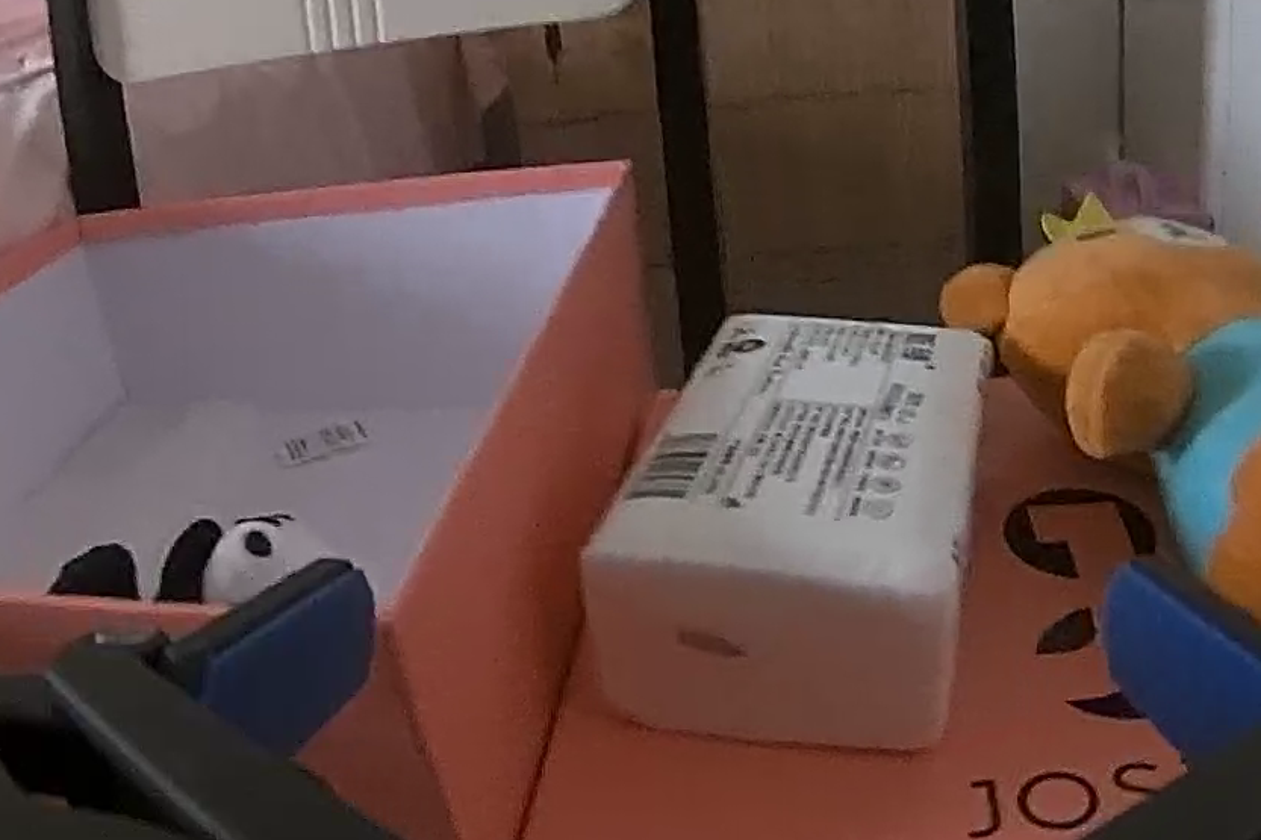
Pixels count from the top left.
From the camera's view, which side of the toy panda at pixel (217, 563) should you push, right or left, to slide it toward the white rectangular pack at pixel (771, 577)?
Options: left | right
left
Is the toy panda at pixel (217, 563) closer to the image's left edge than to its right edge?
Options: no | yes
yes
